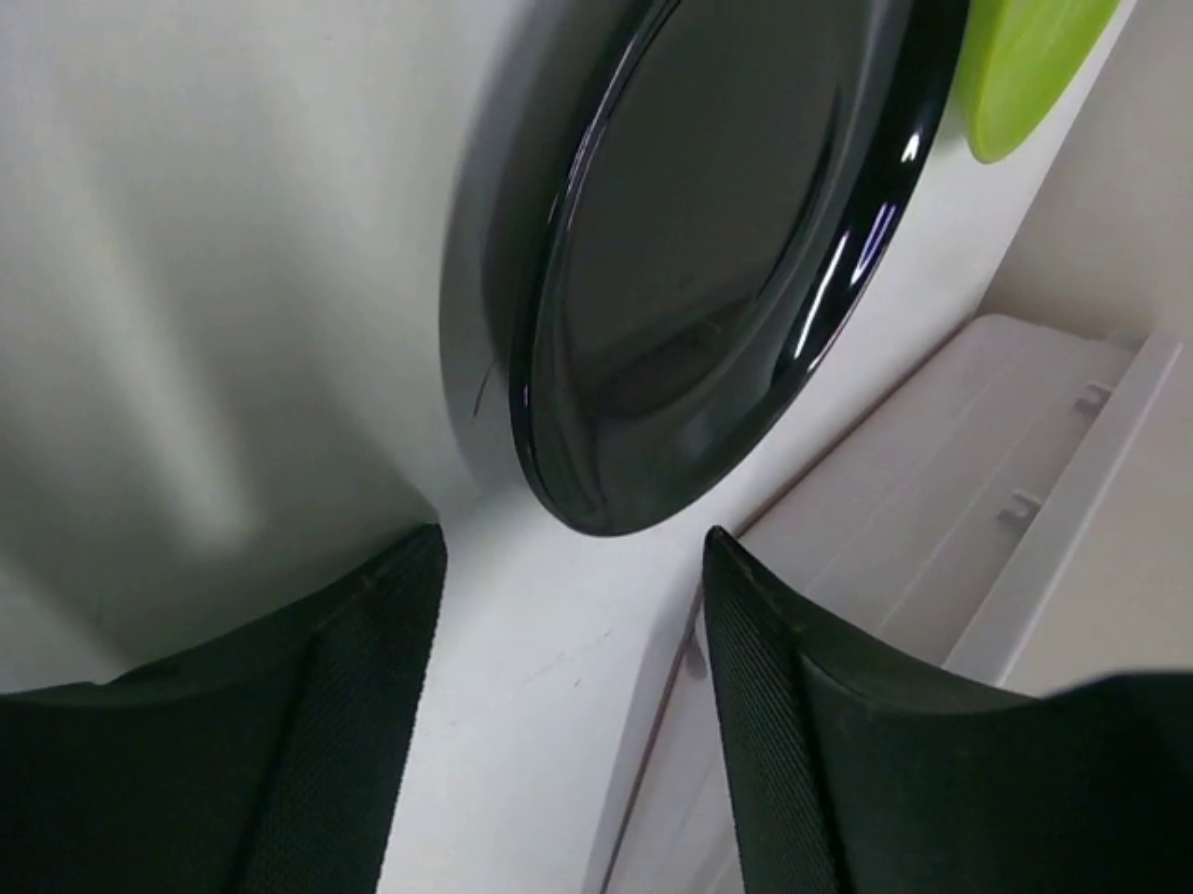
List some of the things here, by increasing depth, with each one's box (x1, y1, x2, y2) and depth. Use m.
- black plate: [509, 0, 967, 535]; 0.155 m
- green plastic bowl: [958, 0, 1118, 164]; 0.241 m
- white plastic bin: [606, 317, 1180, 894]; 0.309 m

